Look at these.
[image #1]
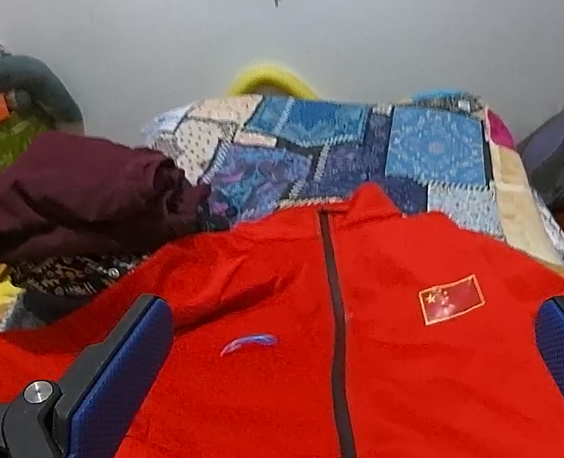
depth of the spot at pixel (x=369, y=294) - 16.7 inches.
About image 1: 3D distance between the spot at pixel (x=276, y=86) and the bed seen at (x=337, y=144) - 33.1 inches.
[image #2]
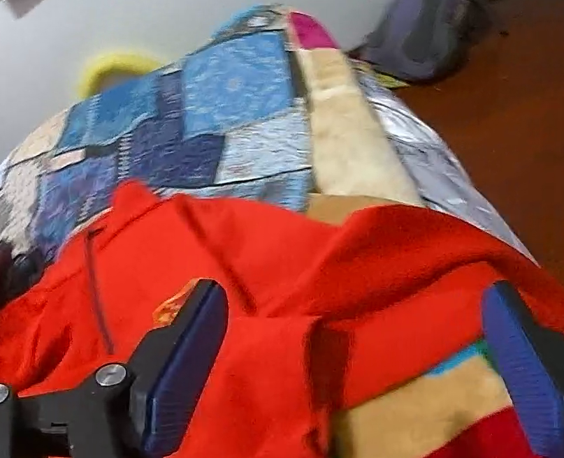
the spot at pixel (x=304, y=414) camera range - 8.6 inches.
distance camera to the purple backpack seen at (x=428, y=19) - 46.4 inches.
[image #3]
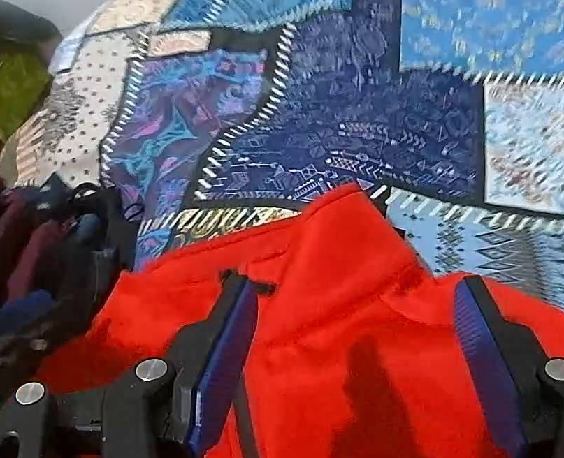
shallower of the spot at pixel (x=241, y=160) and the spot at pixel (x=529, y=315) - The spot at pixel (x=529, y=315).
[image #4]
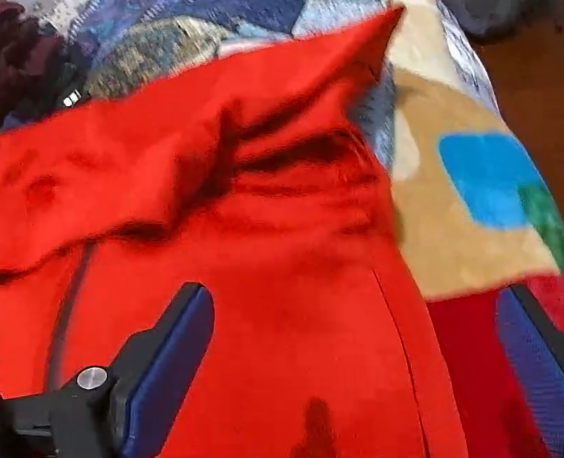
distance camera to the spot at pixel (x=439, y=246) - 10.2 inches.
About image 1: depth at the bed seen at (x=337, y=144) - 31.4 inches.
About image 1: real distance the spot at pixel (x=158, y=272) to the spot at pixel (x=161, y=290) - 0.8 inches.
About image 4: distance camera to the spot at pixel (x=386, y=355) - 7.6 inches.
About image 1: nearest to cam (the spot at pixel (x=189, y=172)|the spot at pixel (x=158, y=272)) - The spot at pixel (x=158, y=272).
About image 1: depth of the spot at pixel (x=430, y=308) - 14.7 inches.
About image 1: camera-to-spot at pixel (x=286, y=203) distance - 23.7 inches.
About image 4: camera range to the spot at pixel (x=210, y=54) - 15.9 inches.
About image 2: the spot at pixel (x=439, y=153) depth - 24.4 inches.
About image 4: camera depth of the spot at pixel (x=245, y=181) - 10.3 inches.
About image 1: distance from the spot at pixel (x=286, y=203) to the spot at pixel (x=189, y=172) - 9.9 inches.
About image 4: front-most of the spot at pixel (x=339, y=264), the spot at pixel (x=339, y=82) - The spot at pixel (x=339, y=264).
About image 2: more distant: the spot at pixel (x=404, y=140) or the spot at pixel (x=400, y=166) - The spot at pixel (x=404, y=140).
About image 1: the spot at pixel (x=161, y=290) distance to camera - 18.1 inches.
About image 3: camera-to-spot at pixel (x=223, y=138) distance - 13.3 inches.
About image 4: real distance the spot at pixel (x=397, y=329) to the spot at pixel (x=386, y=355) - 0.6 inches.
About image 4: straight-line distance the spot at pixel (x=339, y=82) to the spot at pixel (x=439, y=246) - 5.1 inches.
